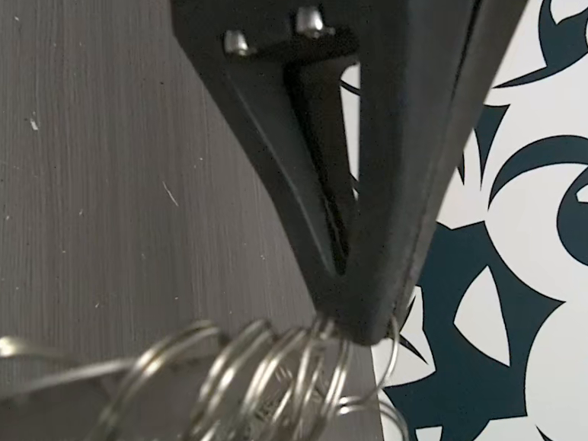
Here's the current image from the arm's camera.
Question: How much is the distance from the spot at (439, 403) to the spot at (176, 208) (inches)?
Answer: Straight line: 16.6 in.

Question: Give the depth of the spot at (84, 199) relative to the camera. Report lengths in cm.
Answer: Somewhere near 38.4 cm.

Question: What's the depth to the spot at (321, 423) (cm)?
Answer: The depth is 11.2 cm.

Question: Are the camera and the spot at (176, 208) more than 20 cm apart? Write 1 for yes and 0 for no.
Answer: 1

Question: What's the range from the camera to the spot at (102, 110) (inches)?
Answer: It's 16.3 in away.

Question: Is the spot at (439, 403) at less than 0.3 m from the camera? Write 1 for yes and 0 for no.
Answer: 0

